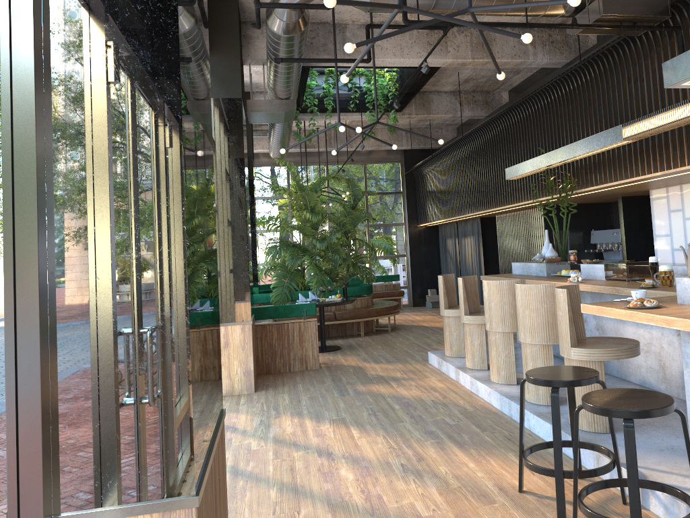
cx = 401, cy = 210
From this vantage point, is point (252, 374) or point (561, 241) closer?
point (252, 374)

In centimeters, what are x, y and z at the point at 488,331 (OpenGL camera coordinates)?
(84, -116, -579)

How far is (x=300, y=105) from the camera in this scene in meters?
10.3

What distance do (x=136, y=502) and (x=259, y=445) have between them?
3154 millimetres

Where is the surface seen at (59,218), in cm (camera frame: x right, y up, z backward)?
(-99, -2, -173)

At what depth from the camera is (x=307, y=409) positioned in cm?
571

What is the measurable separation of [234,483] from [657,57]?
517 cm

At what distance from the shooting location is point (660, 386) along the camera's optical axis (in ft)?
16.4

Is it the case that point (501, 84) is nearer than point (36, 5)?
No

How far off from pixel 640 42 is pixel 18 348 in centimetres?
590

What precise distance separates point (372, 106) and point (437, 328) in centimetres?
420

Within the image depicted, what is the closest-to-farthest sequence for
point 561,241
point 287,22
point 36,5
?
point 36,5, point 287,22, point 561,241

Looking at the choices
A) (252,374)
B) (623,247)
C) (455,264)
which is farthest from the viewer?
(455,264)

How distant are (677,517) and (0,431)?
116 inches

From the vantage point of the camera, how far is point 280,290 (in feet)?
33.9

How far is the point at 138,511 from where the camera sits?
171 centimetres

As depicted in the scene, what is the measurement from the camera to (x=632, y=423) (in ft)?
8.49

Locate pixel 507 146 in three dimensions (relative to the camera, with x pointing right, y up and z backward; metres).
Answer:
(1.66, 1.02, -9.49)

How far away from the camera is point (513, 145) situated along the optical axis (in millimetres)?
9209

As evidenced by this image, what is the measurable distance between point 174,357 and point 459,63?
23.3 feet

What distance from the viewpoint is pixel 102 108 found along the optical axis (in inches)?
70.0

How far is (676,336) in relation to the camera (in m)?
4.77

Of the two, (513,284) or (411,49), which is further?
(411,49)
